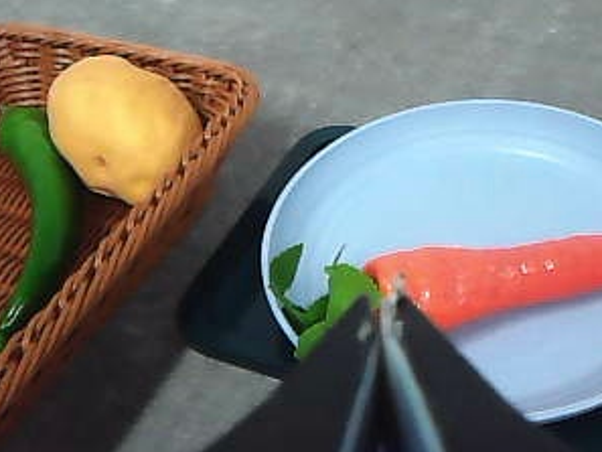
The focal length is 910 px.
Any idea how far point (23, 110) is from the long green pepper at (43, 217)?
~8.5cm

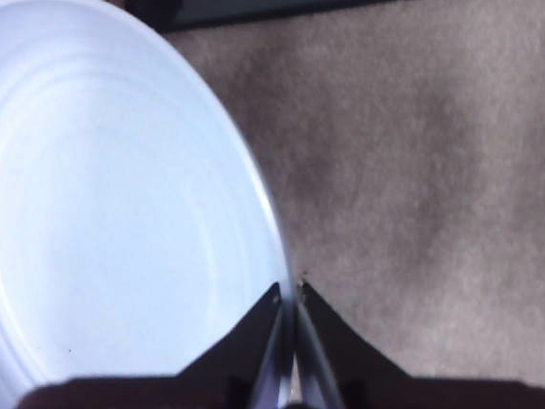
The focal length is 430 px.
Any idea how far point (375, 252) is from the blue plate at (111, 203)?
~13.2cm

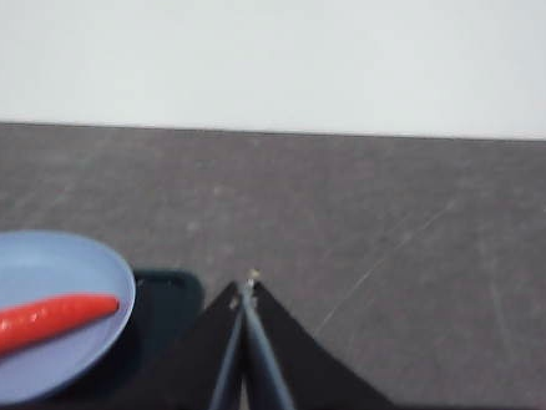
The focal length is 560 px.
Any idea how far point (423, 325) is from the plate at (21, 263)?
~32.8cm

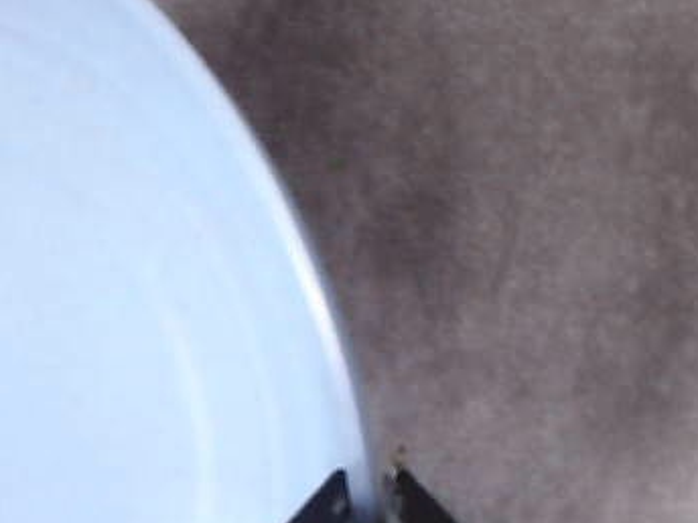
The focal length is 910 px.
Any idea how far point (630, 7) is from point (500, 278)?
~7.3cm

